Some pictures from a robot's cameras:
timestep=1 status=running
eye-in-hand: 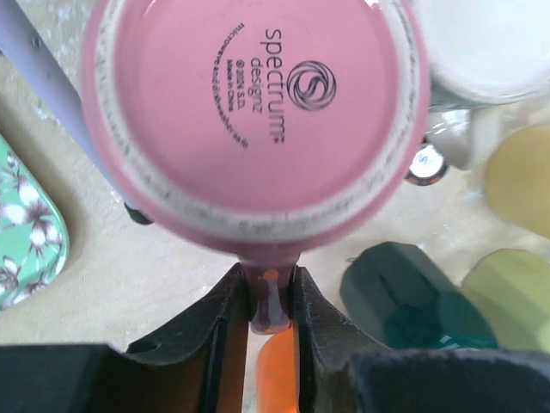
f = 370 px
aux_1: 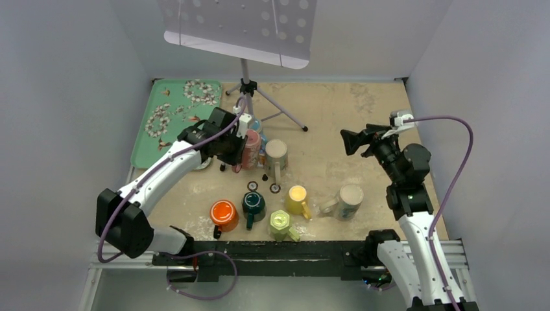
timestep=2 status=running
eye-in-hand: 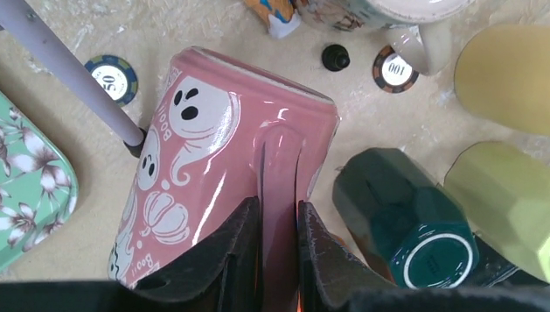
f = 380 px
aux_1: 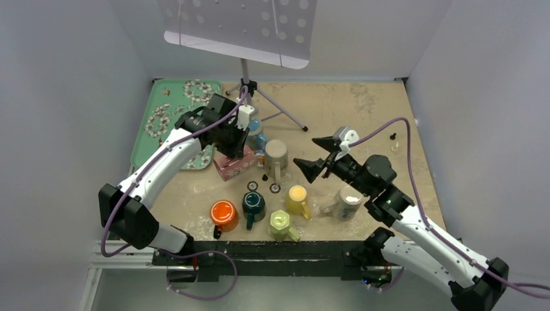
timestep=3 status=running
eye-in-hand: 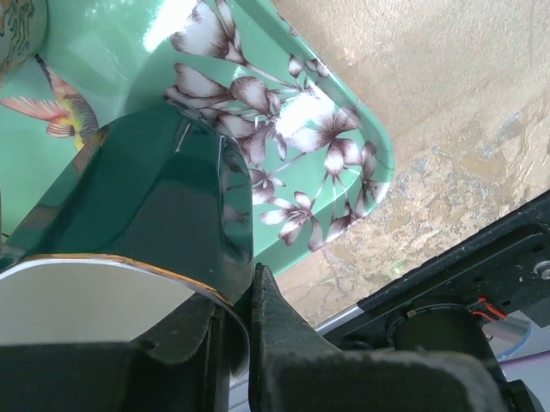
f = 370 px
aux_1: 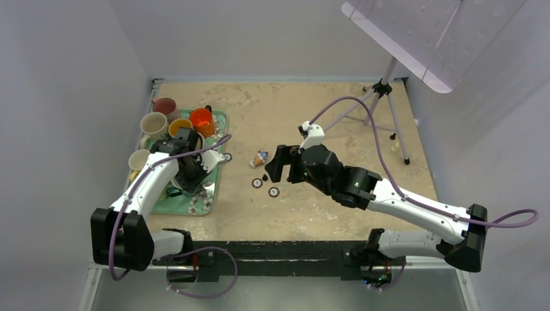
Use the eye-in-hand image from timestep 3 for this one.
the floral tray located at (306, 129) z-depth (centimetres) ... 19
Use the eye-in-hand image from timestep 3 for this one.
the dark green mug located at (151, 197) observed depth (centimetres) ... 12
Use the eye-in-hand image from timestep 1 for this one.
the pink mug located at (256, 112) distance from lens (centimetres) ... 9
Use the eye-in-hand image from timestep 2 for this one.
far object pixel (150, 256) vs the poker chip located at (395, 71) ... poker chip located at (395, 71)
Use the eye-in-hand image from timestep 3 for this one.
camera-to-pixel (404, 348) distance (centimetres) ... 27
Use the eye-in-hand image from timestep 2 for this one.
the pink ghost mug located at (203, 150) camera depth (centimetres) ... 15
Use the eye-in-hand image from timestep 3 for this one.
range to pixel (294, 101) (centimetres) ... 18
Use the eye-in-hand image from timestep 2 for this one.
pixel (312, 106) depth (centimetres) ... 15
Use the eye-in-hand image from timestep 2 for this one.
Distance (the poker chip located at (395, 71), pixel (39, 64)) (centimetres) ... 27
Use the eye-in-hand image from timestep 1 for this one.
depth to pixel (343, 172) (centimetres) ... 9
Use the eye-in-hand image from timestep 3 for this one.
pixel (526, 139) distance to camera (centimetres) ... 20
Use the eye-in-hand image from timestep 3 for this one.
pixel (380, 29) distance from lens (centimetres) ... 16
